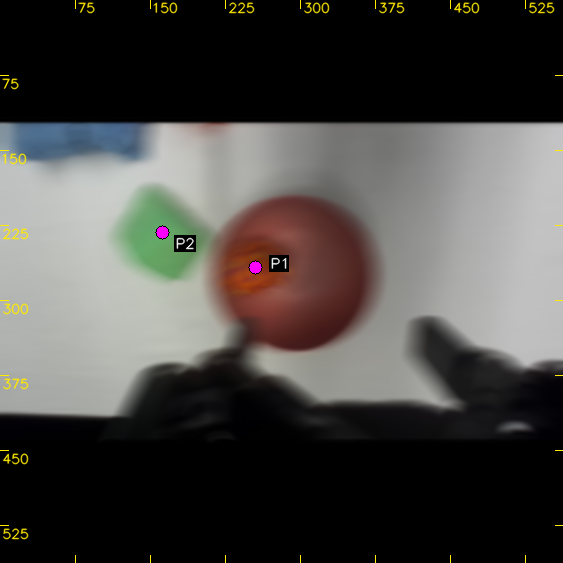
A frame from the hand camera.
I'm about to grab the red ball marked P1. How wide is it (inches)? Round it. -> I'd say 3 in.
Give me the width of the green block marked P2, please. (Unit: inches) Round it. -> Approximately 4 in.
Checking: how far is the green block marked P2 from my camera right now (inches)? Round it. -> Maybe 13 in.
